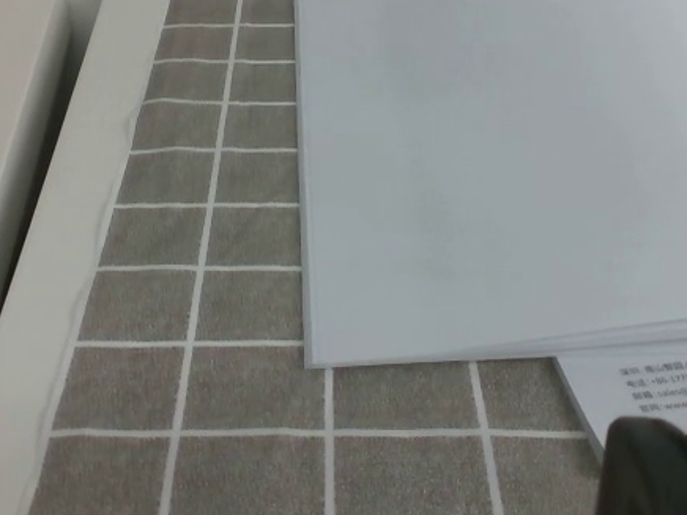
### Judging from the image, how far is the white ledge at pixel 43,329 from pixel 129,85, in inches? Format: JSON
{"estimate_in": 7.3}

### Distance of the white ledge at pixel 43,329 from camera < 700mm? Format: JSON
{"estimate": true}

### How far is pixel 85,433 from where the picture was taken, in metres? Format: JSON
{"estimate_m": 0.322}

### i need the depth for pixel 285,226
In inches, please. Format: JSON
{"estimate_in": 16.1}

